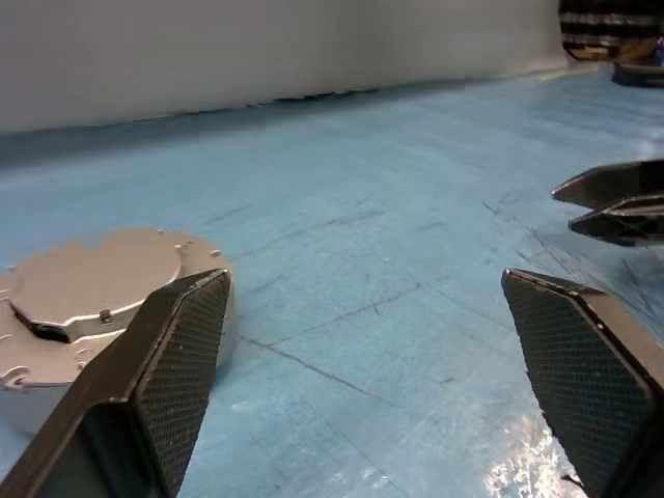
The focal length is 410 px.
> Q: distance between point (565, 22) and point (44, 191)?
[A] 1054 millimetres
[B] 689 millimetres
[A] 1054 millimetres
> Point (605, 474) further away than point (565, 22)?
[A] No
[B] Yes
[A] No
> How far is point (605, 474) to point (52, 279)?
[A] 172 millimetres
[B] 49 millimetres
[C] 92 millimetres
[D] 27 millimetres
[A] 172 millimetres
